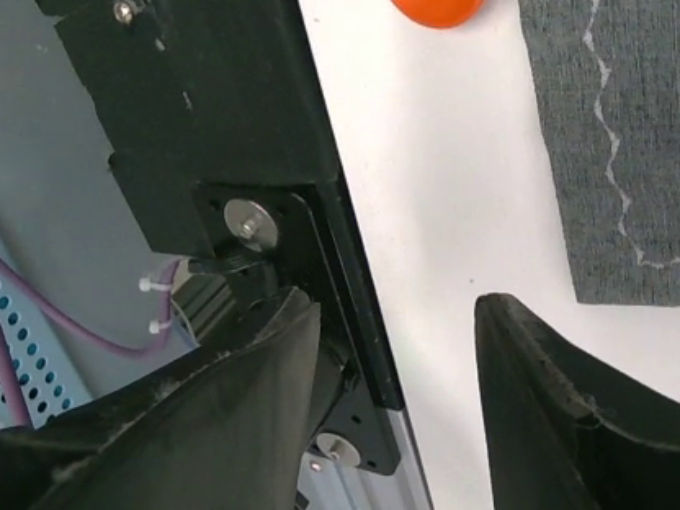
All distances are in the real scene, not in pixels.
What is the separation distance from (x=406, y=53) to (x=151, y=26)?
114mm

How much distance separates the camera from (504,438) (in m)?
0.111

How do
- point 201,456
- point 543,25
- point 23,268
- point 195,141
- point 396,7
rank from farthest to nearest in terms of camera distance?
point 23,268
point 195,141
point 396,7
point 543,25
point 201,456

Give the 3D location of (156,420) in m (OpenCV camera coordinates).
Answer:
(-0.020, 0.018, 0.075)

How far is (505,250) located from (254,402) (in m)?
0.175

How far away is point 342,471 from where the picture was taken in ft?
1.420

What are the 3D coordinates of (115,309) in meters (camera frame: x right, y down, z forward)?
(-0.145, 0.035, 0.435)

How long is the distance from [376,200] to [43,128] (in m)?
0.196

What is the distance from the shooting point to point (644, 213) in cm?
20.6

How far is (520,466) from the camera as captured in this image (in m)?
0.096

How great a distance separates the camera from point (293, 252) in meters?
0.320

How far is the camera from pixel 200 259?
35.1 centimetres

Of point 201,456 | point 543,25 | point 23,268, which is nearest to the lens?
point 201,456

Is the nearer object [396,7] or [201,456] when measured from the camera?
[201,456]

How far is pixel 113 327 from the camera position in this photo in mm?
450

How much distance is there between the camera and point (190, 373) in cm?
9.4

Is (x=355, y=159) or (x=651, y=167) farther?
(x=355, y=159)

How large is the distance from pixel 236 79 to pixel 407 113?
7.6 cm

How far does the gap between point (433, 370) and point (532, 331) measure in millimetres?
216

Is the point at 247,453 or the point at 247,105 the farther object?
the point at 247,105

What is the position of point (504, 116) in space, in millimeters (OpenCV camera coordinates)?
(56, -47, 214)

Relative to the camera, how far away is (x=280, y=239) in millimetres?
319

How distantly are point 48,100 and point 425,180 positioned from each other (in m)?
0.206
